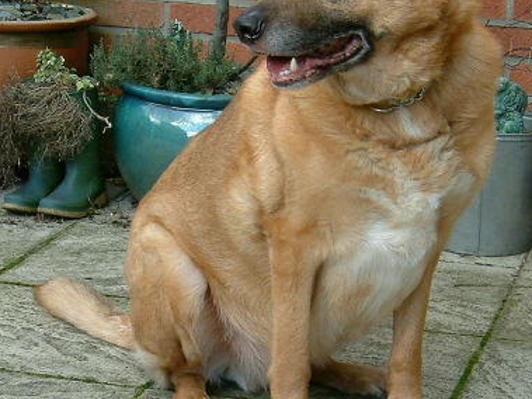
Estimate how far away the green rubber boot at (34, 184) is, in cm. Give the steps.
Edges: (52, 158), (15, 213)
Physical size: about 28.4 cm
Apparent size = sqrt((52 - 15)^2 + (213 - 158)^2) = 66 px
Focal length: about 1250 px
Distance = focal length * physical size / apparent size = 1250 * 28.4 / 66 = 537.9 cm
